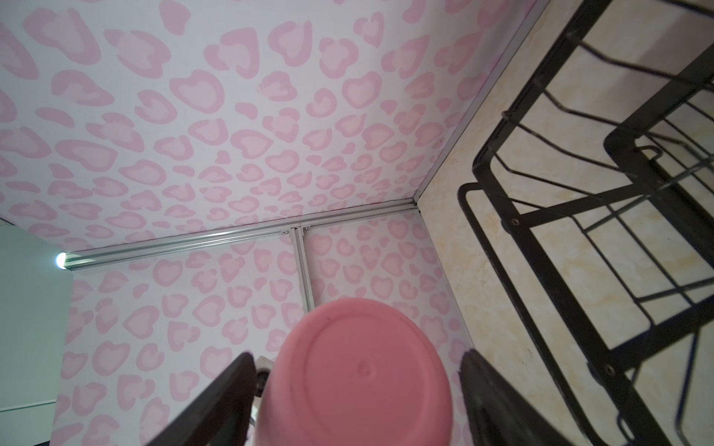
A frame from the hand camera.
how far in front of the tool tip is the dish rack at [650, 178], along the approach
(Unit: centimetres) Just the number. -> 17.7
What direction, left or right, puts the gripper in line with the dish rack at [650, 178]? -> right
